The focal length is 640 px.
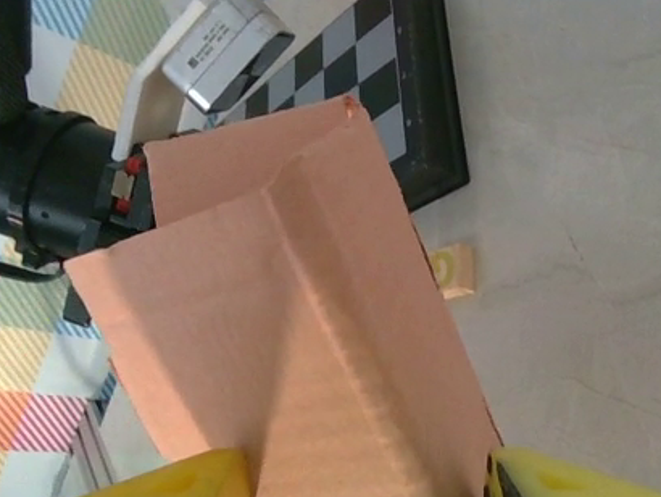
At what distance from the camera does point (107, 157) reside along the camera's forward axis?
248 millimetres

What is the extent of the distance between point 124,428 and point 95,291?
73.1 centimetres

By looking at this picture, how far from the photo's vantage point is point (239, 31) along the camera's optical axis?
22.3 cm

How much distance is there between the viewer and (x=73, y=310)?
0.373 m

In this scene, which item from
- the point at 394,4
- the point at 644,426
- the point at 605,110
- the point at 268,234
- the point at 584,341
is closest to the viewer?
the point at 268,234

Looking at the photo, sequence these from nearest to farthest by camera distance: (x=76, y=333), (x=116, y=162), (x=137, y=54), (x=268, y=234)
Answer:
(x=268, y=234) < (x=116, y=162) < (x=137, y=54) < (x=76, y=333)

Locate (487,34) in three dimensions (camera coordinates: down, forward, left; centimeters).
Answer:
(-15.0, 43.8, -11.0)

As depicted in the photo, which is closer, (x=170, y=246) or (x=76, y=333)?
(x=170, y=246)

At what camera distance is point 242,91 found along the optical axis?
24.6cm

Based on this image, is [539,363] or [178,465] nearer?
[178,465]

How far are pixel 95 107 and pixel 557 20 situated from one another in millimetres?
544

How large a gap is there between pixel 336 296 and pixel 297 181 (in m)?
0.015

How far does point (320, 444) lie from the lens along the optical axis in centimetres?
8.6

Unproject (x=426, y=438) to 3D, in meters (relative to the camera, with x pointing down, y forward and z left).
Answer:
(0.026, 0.086, -0.013)

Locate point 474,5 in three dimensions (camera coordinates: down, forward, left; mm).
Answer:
(-177, 456, -106)

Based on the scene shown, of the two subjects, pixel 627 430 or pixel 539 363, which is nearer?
pixel 627 430

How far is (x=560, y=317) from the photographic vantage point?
34.4 cm

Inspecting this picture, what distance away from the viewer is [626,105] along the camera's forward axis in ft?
1.119

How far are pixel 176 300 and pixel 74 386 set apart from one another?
2.792 feet

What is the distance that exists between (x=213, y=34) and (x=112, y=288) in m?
0.157

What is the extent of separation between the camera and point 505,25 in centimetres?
42.7

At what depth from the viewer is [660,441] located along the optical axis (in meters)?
0.288

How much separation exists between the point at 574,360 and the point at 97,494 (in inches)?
11.83
